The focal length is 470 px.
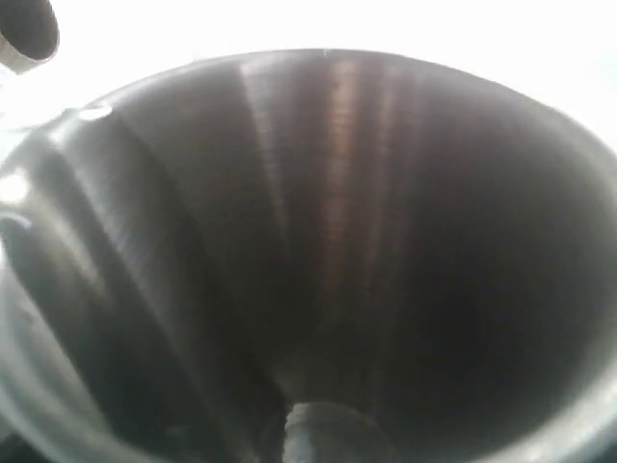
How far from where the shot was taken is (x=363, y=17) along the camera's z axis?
25.22 inches

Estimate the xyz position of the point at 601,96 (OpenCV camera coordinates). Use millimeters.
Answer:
(322, -125, 526)

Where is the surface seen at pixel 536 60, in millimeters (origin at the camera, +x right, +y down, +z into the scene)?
(267, -175, 559)

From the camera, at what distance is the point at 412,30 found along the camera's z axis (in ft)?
2.02

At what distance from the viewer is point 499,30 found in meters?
0.59

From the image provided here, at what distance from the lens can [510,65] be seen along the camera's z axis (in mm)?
565

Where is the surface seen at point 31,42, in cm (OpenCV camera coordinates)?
(-18.8, -11.5, 32.7)

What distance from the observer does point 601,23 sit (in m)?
0.56

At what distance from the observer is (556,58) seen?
1.814 ft

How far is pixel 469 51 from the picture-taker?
58.6 centimetres

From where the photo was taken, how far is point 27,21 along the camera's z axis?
331 millimetres

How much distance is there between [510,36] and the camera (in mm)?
579
